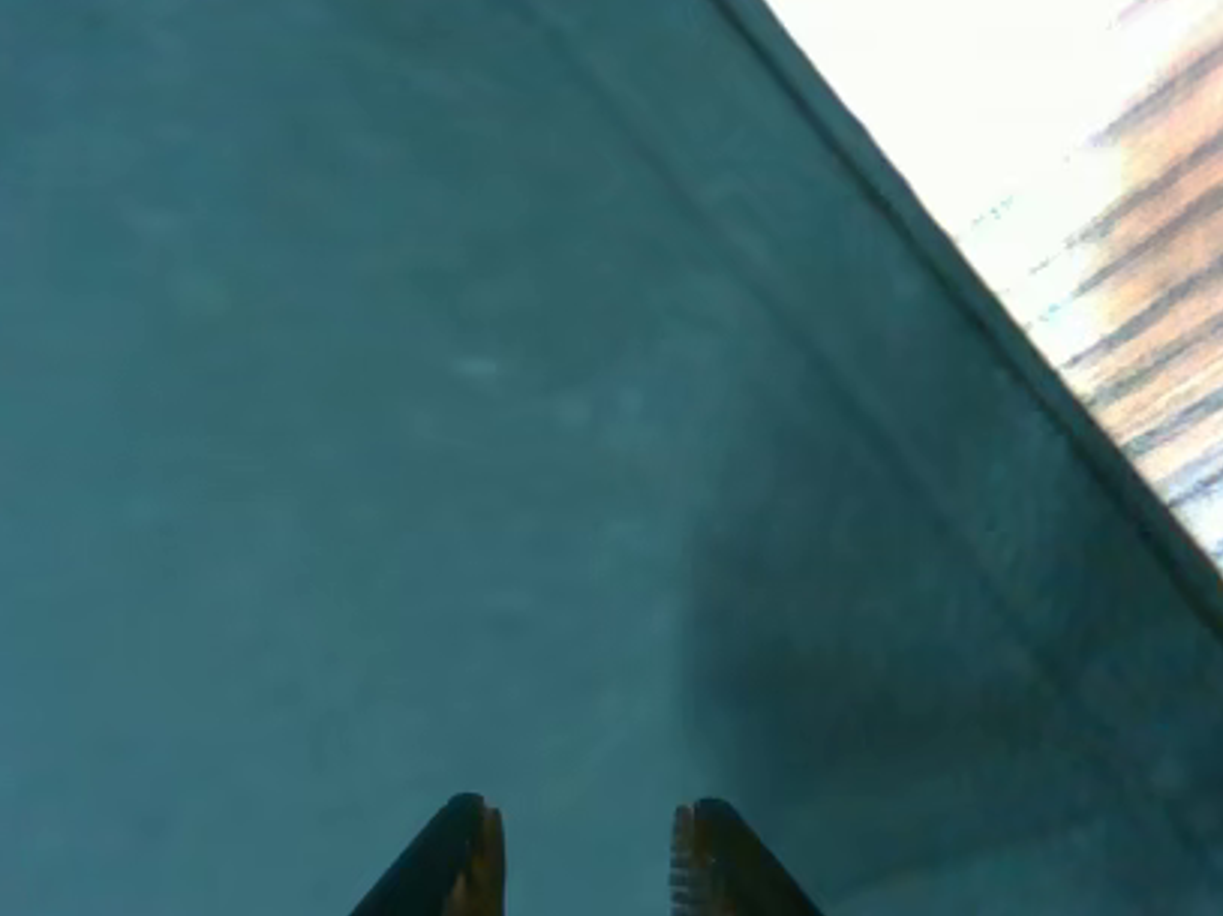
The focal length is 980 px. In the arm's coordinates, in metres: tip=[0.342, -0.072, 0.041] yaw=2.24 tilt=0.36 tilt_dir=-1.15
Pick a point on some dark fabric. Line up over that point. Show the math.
Dark fabric: at (347, 406)
Going straight down, the gripper lands at: (706, 626)
Error right in the picture ≈ -0.058 m
Error up in the picture ≈ 0.027 m
Picture right, in the arm's axes = (cos(yaw), sin(yaw)) = (cos(2.24), sin(2.24)) = (-0.620, 0.784)
Picture up, in the arm's axes = (-sin(yaw), cos(yaw)) = (-0.784, -0.620)
Move = error right · picture right + error up · picture up = -0.058 · (-0.620, 0.784) + 0.027 · (-0.784, -0.620) = (0.015, -0.062) m
Target = tip + move = (0.342, -0.072) + (0.015, -0.062) = (0.357, -0.134) m
Length of the move = √(0.015² + (-0.062)²) = 0.064 m
Lined up to begin with (within 0.02 m)? 0.064 ≥ 0.02, so no
